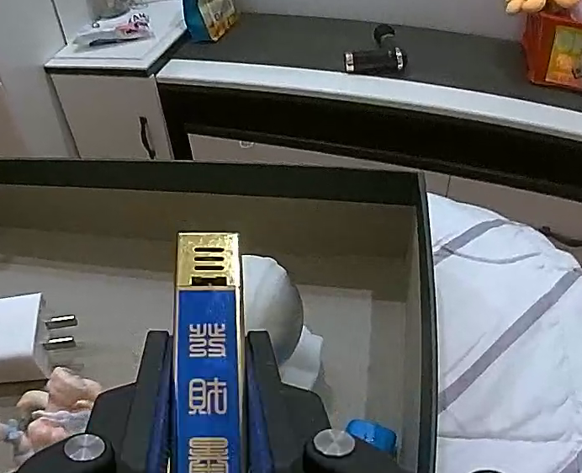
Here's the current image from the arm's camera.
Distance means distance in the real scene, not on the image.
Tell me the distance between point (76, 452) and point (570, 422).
0.21 metres.
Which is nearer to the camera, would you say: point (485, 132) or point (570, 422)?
Point (570, 422).
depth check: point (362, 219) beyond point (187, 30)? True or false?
False.
